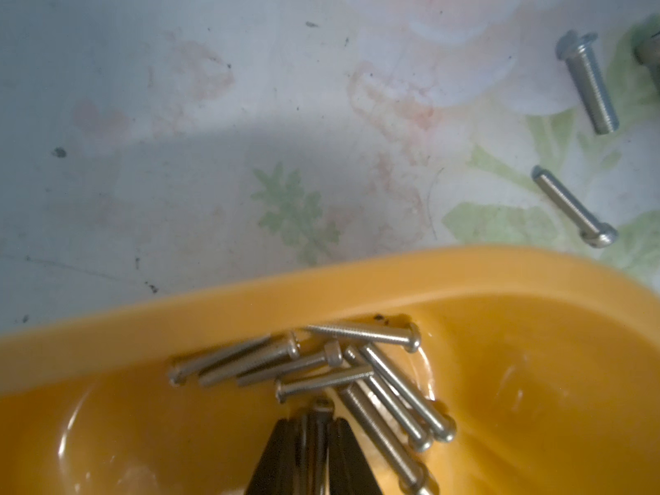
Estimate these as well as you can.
Estimate depth: the spot at (x=141, y=423). [centimetres] Answer in a sentence.
The estimated depth of the spot at (x=141, y=423) from the camera is 8.0 cm.
What's the length of the vector from the spot at (x=408, y=60) to the spot at (x=176, y=244)? [centimetres] Answer in a sentence.
Going straight from the spot at (x=408, y=60) to the spot at (x=176, y=244) covers 9.5 cm.
depth of the spot at (x=176, y=244)
[centimetres] Answer in a sentence.
The spot at (x=176, y=244) lies at roughly 8.5 cm from the camera.
dist the spot at (x=22, y=262) to the spot at (x=246, y=284)? [centimetres] Answer in a sentence.
Between the spot at (x=22, y=262) and the spot at (x=246, y=284), the distance is 6.6 cm.
Quick one: depth of the spot at (x=246, y=284)? [centimetres] Answer in a sentence.
The spot at (x=246, y=284) sits 8.7 cm from the camera.
Distance from the spot at (x=357, y=116) to the spot at (x=189, y=78)? [centimetres] Answer in a sentence.
The Euclidean distance from the spot at (x=189, y=78) to the spot at (x=357, y=116) measures 5.4 cm.
Give the depth of the spot at (x=22, y=262) relative to the camera. [centimetres] Answer in a sentence.
The z-distance from the camera to the spot at (x=22, y=262) is 7.6 cm.
